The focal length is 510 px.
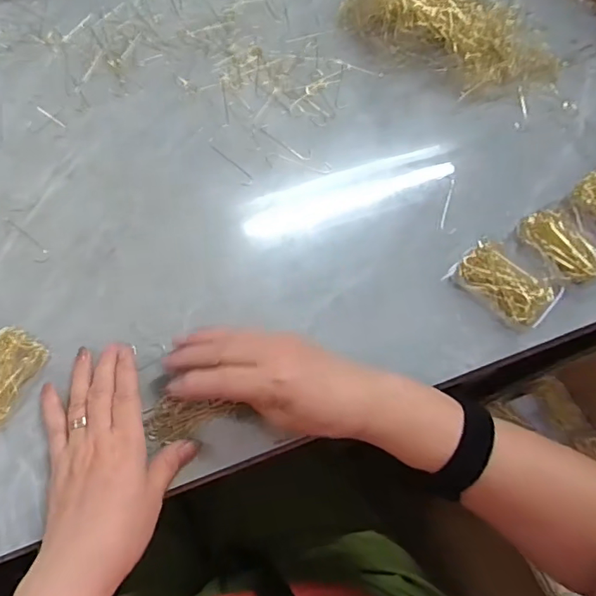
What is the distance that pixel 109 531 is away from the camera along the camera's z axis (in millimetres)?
301

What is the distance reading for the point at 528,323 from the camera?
0.46 meters

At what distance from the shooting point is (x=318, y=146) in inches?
20.11

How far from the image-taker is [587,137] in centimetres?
58.7

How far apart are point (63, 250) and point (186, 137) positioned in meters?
0.16

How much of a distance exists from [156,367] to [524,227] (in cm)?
35.7

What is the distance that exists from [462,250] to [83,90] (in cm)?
39.8

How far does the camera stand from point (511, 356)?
1.557 ft

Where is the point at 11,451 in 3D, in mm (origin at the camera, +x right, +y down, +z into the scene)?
(-213, 113, 351)

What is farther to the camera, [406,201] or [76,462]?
[406,201]

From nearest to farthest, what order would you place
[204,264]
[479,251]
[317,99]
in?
[204,264]
[479,251]
[317,99]

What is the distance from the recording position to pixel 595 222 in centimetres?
53.1

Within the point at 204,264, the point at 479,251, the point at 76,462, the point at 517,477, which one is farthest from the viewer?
the point at 479,251

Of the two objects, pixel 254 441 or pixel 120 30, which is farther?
pixel 120 30

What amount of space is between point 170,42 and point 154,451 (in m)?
0.42

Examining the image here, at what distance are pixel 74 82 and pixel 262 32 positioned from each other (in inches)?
8.45

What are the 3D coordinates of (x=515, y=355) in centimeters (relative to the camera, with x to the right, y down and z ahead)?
(17.8, 4.7, 47.6)

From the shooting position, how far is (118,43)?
503mm

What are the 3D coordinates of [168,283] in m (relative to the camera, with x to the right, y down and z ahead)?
(-0.113, -0.013, 0.420)

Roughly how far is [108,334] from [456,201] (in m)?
0.35

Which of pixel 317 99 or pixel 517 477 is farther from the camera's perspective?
pixel 317 99

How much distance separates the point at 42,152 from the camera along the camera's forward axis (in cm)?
44.2

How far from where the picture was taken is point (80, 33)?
1.639ft
